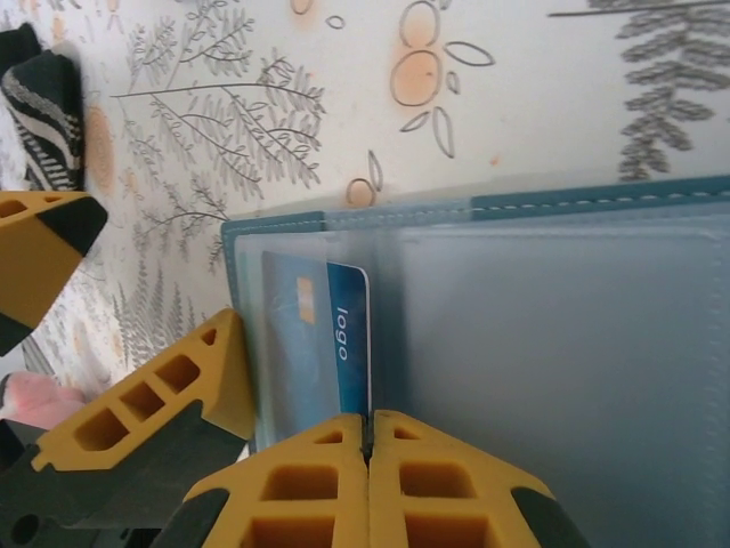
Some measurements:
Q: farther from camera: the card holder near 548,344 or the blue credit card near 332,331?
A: The blue credit card, I'd say.
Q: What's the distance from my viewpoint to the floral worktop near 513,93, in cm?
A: Looks like 7.9 centimetres.
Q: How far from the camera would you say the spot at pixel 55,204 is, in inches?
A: Close to 7.0 inches.
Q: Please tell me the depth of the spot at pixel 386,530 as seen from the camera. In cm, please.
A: Roughly 5.4 centimetres.
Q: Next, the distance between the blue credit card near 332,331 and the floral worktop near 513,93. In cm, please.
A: It's about 7.0 centimetres.
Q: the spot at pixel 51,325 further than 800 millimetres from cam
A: No.
